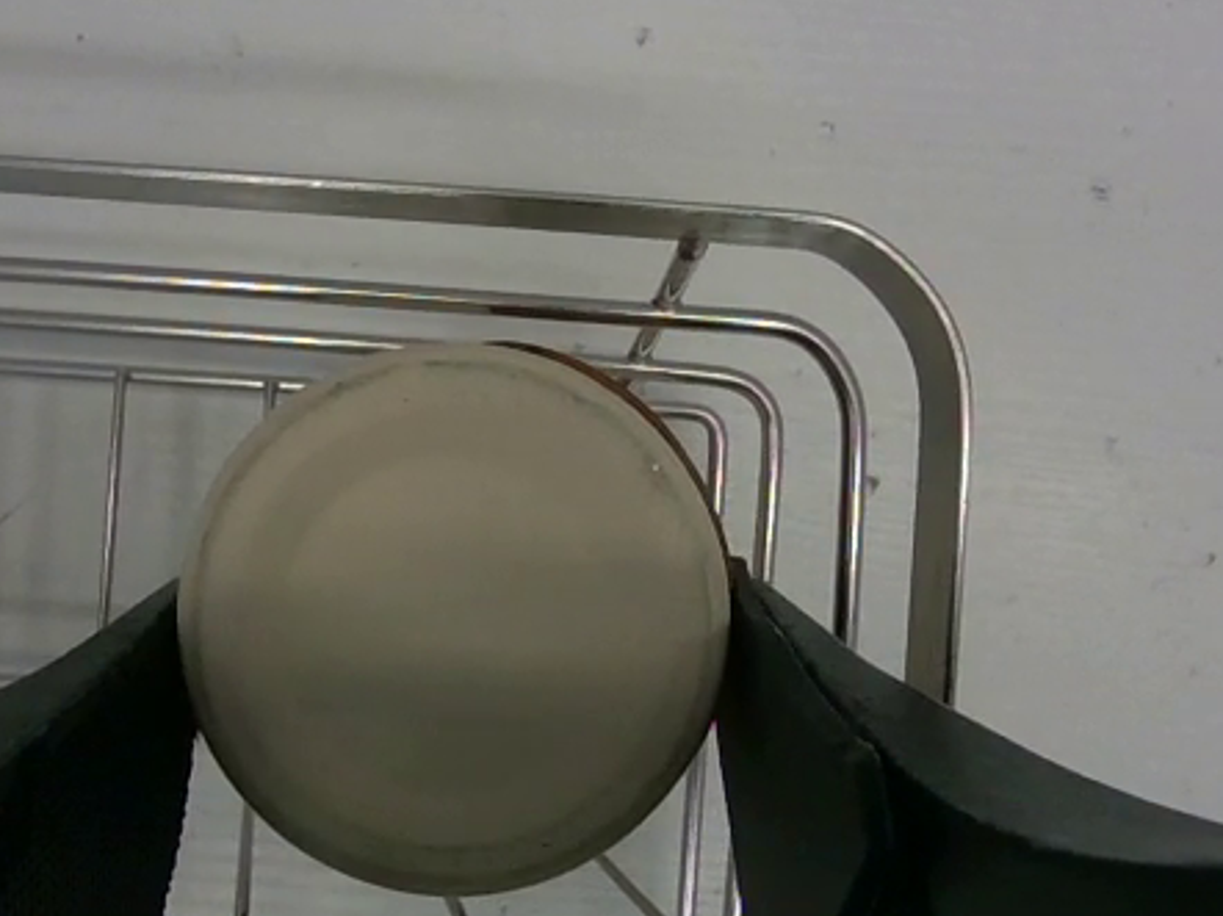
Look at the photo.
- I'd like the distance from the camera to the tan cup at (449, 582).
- roughly 12 centimeters
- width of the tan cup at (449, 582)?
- roughly 6 centimeters
